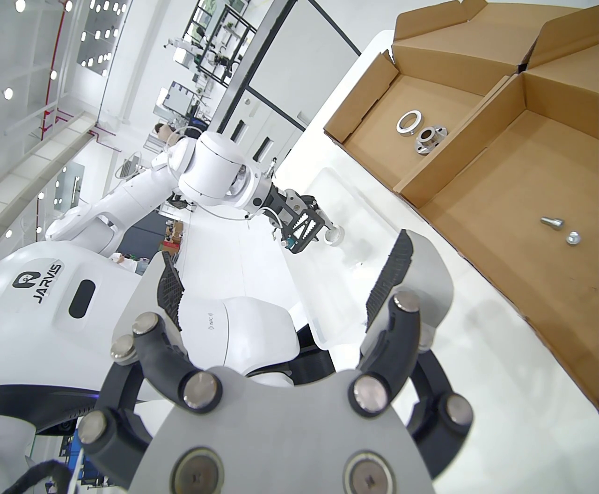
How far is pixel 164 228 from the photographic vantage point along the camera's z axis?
4.135m

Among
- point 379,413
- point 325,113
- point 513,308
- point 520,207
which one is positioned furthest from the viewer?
point 325,113

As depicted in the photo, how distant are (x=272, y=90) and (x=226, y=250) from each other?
2.440m

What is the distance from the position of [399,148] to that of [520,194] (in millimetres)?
233

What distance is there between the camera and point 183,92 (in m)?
3.974

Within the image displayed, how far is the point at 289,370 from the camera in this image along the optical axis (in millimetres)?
529

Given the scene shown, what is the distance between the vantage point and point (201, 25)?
12.457 feet

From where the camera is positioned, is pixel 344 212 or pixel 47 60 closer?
pixel 344 212

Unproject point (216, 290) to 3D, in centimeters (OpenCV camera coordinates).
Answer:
(-89.0, 65.4, 288.3)

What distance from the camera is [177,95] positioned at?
13.061 ft

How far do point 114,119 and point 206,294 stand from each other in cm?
500.8

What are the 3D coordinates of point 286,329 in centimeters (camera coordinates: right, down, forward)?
(-0.1, 22.7, 56.2)

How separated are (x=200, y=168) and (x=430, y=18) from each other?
0.608 meters

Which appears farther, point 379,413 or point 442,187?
point 442,187

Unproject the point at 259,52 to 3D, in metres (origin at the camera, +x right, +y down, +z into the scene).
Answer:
(-0.089, -0.657, 0.759)

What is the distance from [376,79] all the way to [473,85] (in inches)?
9.06

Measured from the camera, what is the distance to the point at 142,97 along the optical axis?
188.28 inches

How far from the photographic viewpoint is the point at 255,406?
0.055 metres

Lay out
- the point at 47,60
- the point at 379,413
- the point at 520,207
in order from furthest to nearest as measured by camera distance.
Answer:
the point at 47,60 > the point at 520,207 > the point at 379,413

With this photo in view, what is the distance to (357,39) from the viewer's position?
6.589 feet

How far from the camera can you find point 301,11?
28.67 inches

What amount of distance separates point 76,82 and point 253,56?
655.3 centimetres

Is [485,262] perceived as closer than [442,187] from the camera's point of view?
Yes
